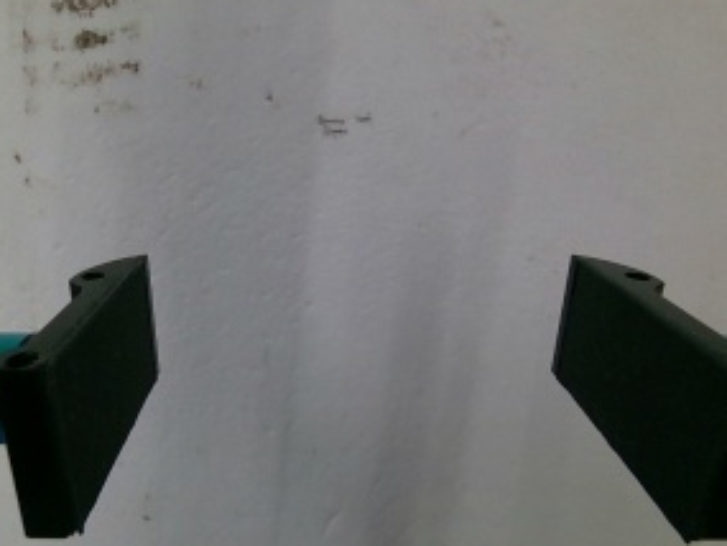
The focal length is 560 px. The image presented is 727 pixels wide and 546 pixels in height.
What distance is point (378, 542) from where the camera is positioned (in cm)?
18.2

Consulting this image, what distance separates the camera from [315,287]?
6.78 inches

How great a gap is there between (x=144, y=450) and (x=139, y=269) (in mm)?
103

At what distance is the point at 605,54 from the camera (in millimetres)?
164

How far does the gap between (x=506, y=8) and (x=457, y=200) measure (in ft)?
0.182

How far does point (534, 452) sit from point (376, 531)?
57 millimetres

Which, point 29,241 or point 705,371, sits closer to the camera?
point 705,371

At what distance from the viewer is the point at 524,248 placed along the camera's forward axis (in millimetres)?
170

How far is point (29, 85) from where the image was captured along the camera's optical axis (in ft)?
0.544

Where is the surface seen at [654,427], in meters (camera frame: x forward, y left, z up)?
(0.084, -0.042, -0.022)

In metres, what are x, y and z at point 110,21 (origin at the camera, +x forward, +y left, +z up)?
(0.164, 0.078, 0.078)

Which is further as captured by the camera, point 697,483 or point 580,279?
point 580,279

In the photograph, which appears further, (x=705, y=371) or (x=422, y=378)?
(x=422, y=378)

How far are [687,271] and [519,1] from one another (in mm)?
92

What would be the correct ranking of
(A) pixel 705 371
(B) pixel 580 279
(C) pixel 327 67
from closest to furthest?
(A) pixel 705 371 → (B) pixel 580 279 → (C) pixel 327 67

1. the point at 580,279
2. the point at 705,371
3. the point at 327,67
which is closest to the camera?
the point at 705,371

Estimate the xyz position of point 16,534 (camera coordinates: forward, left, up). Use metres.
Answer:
(0.184, 0.124, -0.093)

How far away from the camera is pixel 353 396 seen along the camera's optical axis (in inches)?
6.94

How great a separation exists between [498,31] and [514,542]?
0.157 metres

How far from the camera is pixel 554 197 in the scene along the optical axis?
169 millimetres

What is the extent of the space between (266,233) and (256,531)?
0.100m

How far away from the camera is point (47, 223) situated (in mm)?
171

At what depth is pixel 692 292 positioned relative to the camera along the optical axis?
0.172 metres
